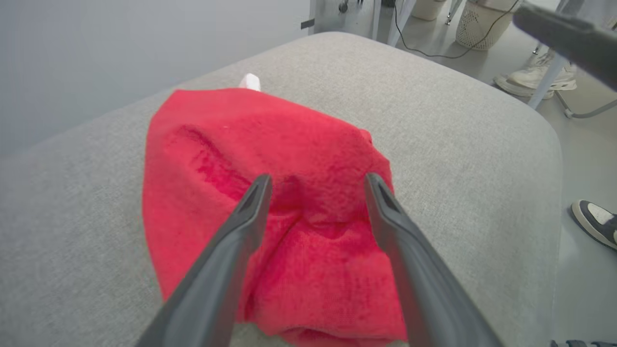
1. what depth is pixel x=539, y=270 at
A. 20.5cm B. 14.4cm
A
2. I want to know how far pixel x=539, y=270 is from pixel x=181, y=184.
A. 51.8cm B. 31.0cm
B
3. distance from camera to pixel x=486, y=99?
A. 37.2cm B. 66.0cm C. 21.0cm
A
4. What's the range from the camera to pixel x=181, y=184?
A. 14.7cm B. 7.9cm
A
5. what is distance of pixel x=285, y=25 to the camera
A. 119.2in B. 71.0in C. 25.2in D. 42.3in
C
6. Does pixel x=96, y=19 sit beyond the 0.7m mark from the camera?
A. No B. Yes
A
